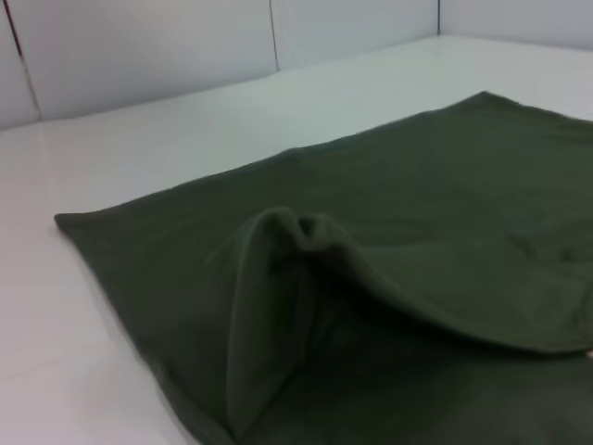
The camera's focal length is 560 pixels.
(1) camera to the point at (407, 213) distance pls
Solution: The camera is 44.7 cm from the point at (407, 213).
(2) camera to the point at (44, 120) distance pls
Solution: The camera is 82.5 cm from the point at (44, 120).
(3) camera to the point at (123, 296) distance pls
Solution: The camera is 37.9 cm from the point at (123, 296).
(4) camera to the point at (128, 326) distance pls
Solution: The camera is 34.6 cm from the point at (128, 326).
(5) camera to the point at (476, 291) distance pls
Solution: The camera is 34.2 cm from the point at (476, 291).
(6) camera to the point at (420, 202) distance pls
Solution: The camera is 46.1 cm from the point at (420, 202).
